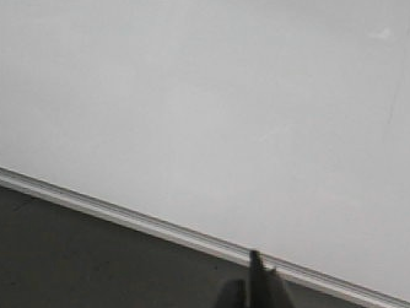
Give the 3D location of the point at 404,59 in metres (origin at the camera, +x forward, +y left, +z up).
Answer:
(0.360, -0.121, 0.057)

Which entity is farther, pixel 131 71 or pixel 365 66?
pixel 131 71

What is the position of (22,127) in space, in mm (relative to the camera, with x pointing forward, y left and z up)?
(486, 142, 21)

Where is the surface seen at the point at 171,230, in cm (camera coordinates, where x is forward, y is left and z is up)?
(49.2, 2.7, -6.2)

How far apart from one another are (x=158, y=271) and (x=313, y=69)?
0.867 metres

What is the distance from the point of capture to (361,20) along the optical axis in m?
0.356

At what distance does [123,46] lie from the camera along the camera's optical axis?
420mm

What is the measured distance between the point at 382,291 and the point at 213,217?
0.468 ft

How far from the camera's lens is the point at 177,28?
40.0 centimetres

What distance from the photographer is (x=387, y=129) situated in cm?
38.9

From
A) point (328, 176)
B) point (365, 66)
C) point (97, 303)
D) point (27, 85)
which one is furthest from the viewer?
point (97, 303)

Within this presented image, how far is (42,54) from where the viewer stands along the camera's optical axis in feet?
1.456

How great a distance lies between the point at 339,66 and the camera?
37.6 centimetres

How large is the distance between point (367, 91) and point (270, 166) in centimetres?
9.2

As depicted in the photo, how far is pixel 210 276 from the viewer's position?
3.868 feet

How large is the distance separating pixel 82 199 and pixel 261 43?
21.2cm

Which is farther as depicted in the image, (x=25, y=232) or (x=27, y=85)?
(x=25, y=232)

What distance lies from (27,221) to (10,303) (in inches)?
6.37

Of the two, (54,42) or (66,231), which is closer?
(54,42)

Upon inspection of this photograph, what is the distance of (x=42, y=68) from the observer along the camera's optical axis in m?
0.450

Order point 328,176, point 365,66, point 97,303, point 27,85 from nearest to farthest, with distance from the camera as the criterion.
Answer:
point 365,66
point 328,176
point 27,85
point 97,303

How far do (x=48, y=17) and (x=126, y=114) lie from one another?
8.5cm

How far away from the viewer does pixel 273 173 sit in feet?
1.432
